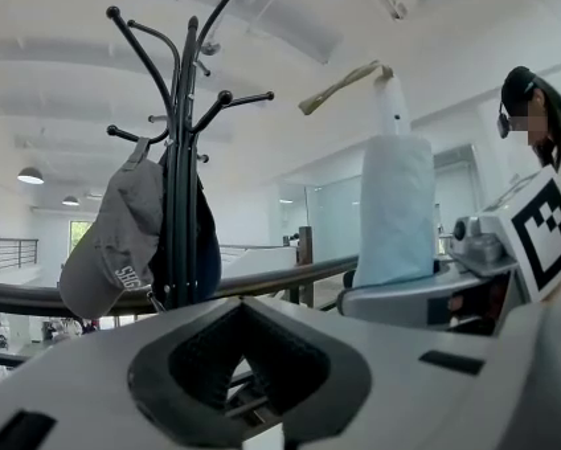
**Question:** Tell me: the grey cap seen at column 114, row 240 or the coat stand seen at column 181, row 162, which is nearer the camera?
**Answer:** The grey cap.

**Question:** Which object lies further away from the lens, pixel column 377, row 174 or pixel column 134, row 256?
**Answer:** Pixel column 134, row 256.

**Question:** Pixel column 246, row 293 is how far from the camera?
**Answer:** ~76.6 cm.

**Question:** State how much farther from the camera pixel column 244, row 70 is than pixel column 277, row 40.
**Answer:** ~60.9 cm.

**Question:** Pixel column 237, row 134: less than 200 cm from camera? Answer yes or no.
**Answer:** No.

